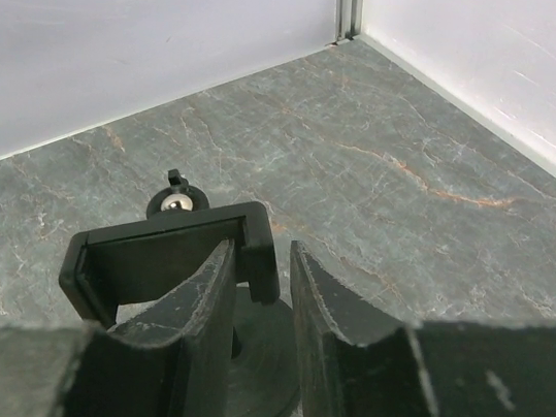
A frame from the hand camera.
Q1. Quick one: depth of point (270, 388) (m)?
A1. 0.278

Q2. Can you tell how far point (111, 300) is from the camera (m)?
A2. 0.170

Q3. how much deeper in the frame is point (182, 142) than point (395, 305)
[m]
A3. 0.150

Q4. Depth to point (36, 147), please. [m]
A4. 0.491

Q5. Which is closer: point (58, 27), point (284, 290)?
A5. point (284, 290)

